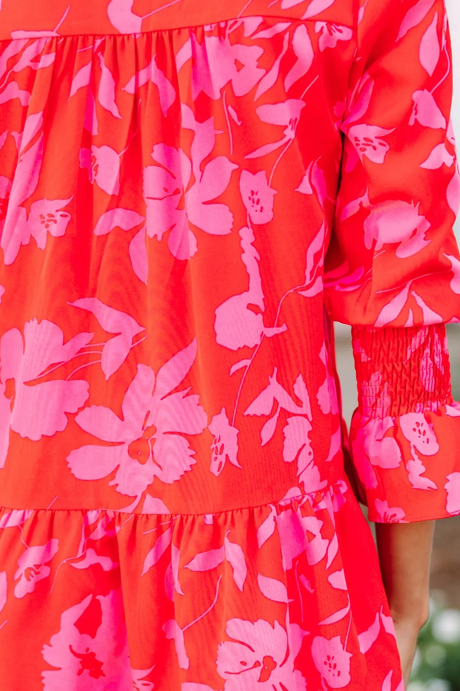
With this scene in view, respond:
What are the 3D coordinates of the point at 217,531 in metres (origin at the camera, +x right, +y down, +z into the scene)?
(-0.01, 0.18, 1.31)

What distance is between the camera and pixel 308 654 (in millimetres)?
1322

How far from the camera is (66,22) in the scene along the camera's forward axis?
4.32ft

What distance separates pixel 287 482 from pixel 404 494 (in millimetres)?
126

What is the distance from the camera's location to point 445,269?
1357 mm

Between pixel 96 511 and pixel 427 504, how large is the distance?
1.07 feet

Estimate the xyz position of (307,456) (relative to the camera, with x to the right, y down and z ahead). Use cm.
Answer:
(8, 11, 135)

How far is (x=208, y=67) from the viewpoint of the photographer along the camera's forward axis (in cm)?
129

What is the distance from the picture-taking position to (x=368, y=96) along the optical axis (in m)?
1.33

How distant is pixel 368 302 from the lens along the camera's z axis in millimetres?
1364

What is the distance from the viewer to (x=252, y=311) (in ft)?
4.32

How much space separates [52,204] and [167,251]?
12cm

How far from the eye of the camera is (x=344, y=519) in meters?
1.37

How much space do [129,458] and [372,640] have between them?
0.98ft

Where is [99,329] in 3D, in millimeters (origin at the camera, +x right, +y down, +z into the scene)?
(-127, -15, 1344)

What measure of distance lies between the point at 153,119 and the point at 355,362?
0.33 meters

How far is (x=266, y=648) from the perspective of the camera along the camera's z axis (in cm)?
128

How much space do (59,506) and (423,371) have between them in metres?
0.39
